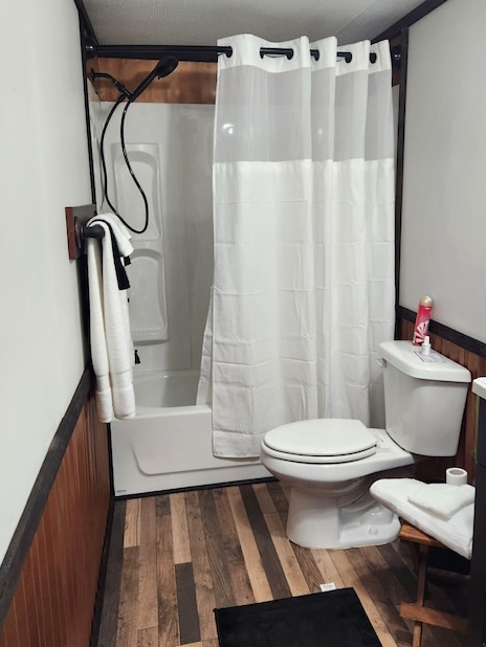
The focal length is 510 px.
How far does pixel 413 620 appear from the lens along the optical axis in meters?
1.67

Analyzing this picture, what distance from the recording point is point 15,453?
3.15ft

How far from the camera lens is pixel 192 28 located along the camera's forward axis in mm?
2337

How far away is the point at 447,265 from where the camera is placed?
6.64 ft

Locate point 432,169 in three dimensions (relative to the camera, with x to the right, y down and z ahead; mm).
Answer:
(795, -650, 2081)

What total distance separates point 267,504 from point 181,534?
0.45 metres

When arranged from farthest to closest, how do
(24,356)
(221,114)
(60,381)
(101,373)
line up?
(221,114) → (101,373) → (60,381) → (24,356)

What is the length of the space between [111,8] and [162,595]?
91.5 inches

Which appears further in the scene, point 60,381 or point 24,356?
point 60,381

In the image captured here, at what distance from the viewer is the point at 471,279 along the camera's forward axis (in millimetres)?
1872

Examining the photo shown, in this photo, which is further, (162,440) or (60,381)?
(162,440)

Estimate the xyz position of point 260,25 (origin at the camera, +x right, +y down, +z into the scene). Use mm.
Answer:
(81, -1375, 2297)

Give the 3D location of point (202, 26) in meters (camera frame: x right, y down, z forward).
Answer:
(-0.18, -1.37, 2.31)

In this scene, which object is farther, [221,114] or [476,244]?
[221,114]

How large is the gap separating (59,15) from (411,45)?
1467 millimetres

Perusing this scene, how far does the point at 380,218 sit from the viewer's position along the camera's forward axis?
7.65ft

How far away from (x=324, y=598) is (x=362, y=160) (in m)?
1.80

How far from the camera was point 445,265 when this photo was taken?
2.04m

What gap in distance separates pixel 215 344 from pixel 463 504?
120cm

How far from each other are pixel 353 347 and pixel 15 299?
5.58ft

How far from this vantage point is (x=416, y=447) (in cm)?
202

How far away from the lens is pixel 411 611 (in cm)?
166

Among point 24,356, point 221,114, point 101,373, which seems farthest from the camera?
point 221,114
